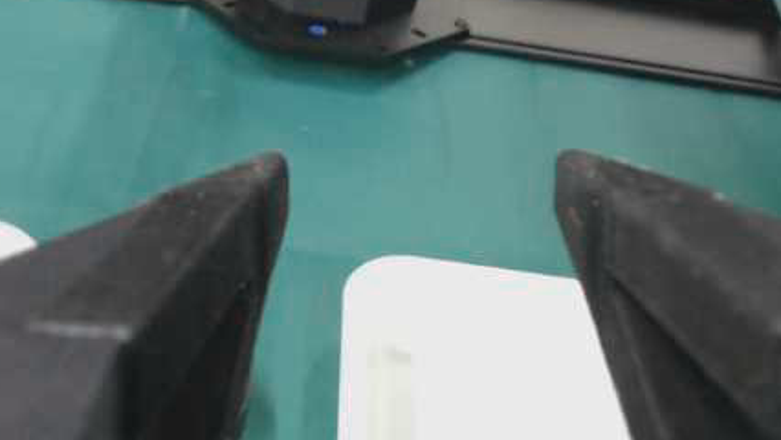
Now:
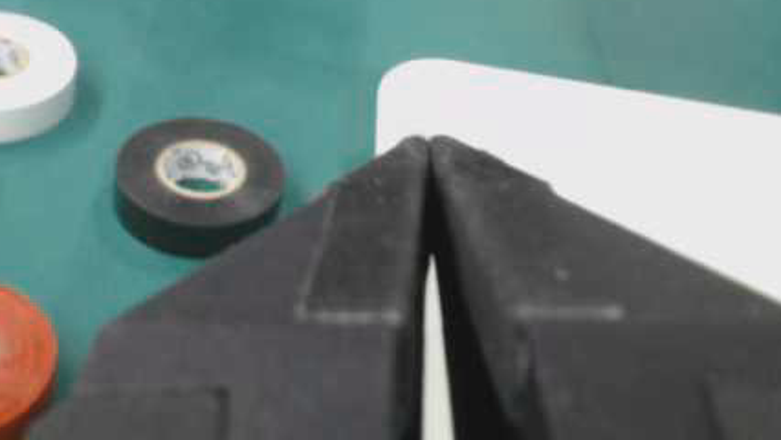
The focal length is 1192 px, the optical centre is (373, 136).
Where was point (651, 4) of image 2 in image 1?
hidden
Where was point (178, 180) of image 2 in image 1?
hidden
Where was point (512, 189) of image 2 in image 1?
on the gripper
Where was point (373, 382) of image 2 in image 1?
on the gripper
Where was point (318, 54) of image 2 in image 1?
[284, 244]
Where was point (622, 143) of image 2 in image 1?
[585, 338]
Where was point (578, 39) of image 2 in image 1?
[542, 216]
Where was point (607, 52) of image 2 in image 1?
hidden
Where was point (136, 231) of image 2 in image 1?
out of view
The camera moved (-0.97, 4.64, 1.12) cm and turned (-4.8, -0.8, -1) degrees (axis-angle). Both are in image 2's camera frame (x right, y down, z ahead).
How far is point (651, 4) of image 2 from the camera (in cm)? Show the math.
Match in image 1: hidden, so can't triangulate
Depth ≈ 73.6 cm
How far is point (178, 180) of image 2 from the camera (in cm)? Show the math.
Match in image 1: hidden, so can't triangulate
Depth ≈ 50.5 cm
